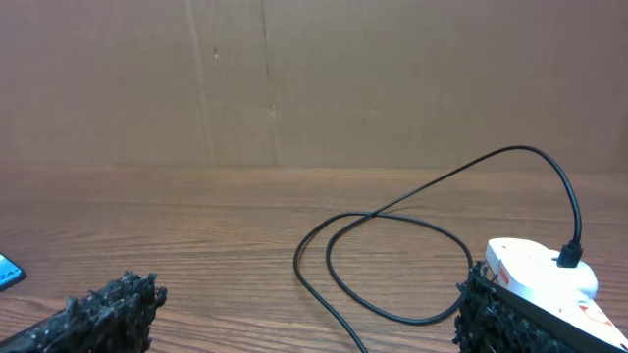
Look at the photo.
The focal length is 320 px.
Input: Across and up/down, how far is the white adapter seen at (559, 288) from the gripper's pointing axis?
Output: right by 20.3 cm and down by 12.1 cm
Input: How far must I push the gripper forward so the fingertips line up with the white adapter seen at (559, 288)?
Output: 12.6 cm
